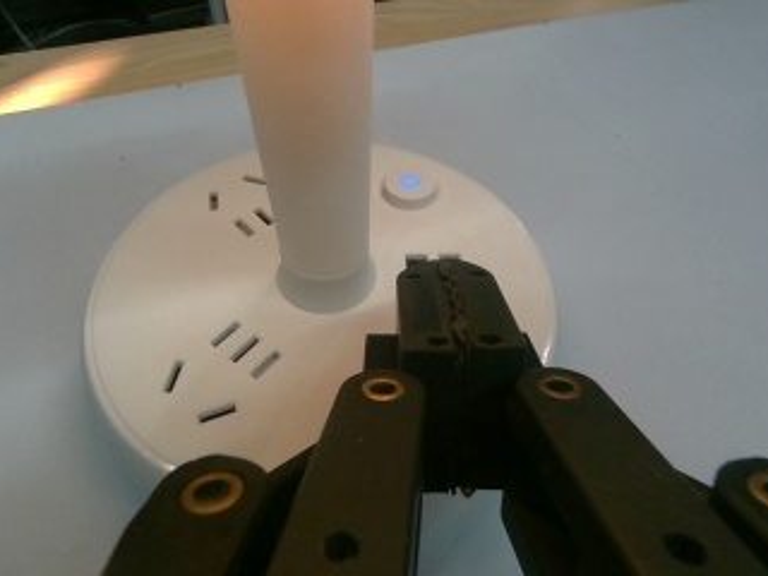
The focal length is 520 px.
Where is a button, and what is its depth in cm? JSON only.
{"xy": [411, 188], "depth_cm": 14.9}
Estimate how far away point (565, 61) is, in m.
0.263
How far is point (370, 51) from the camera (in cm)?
8.6
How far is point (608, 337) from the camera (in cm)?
15.8
